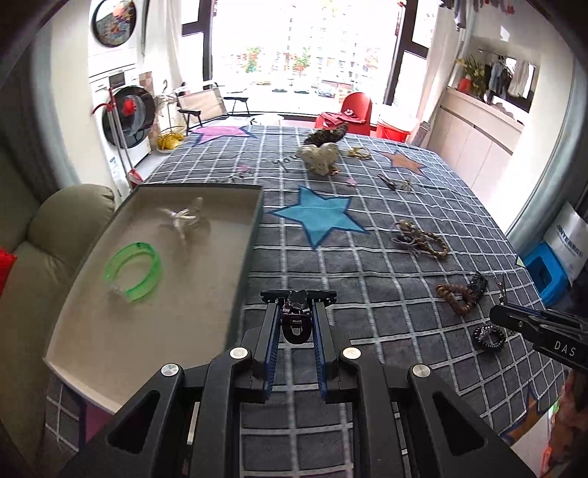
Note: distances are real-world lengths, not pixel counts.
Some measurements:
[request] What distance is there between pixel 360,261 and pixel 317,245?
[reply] About 56 mm
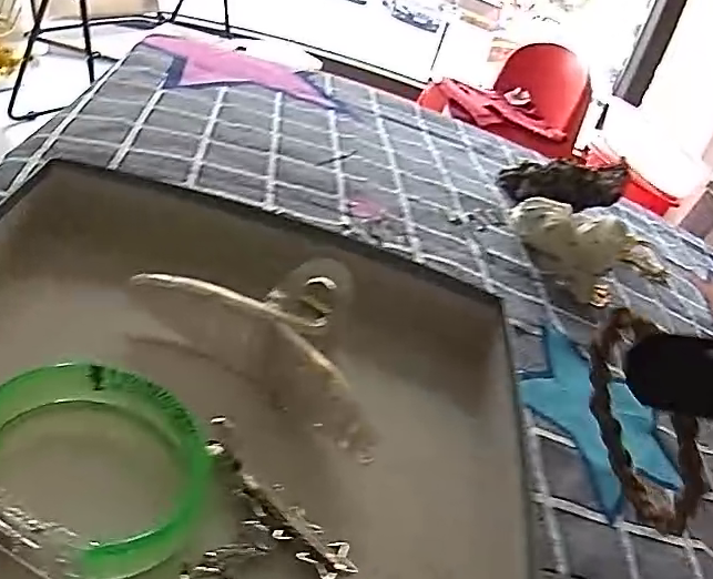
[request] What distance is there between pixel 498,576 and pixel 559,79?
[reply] About 1874 mm
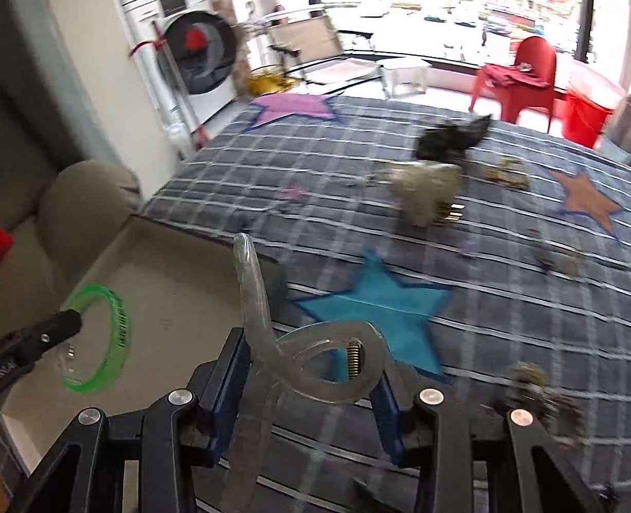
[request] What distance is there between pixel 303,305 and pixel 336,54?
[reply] About 1665 mm
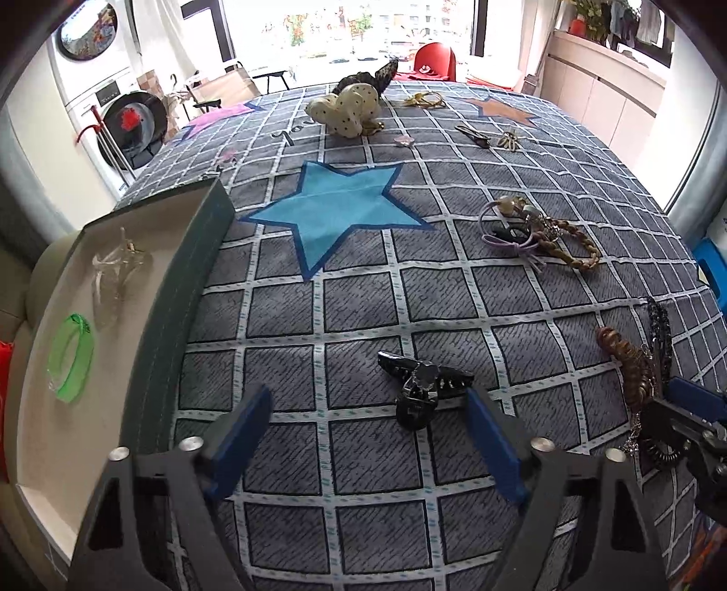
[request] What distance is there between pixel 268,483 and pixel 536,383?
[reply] About 135 mm
